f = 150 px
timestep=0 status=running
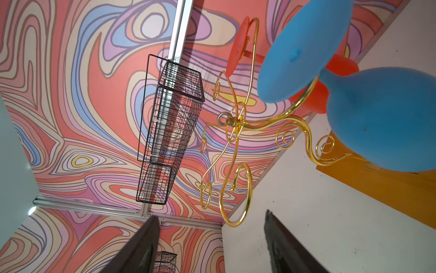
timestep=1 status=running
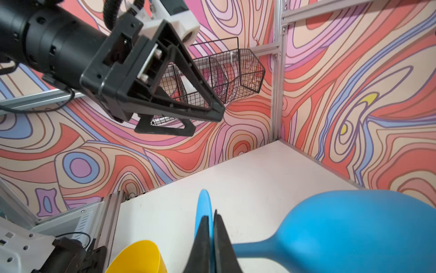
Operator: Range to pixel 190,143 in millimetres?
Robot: Around 641 mm.
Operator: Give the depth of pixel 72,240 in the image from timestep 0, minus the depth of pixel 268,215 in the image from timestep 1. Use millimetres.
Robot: 265 mm.
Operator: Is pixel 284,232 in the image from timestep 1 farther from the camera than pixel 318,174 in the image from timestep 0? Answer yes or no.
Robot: No.
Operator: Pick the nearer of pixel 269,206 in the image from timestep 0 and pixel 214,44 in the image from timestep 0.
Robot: Pixel 214,44 in the image from timestep 0.
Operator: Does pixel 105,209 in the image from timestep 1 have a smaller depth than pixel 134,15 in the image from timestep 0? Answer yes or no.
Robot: No.
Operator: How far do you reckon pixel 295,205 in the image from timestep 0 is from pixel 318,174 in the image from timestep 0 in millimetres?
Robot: Around 115 mm.
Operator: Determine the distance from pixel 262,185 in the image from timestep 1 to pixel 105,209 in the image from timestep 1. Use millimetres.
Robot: Around 555 mm.
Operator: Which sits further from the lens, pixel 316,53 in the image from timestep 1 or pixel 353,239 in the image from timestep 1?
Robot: Pixel 316,53 in the image from timestep 1.
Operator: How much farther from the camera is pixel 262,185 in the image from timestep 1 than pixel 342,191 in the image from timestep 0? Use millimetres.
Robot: 159 mm.
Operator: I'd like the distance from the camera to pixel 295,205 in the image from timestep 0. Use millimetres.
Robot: Around 463 mm.
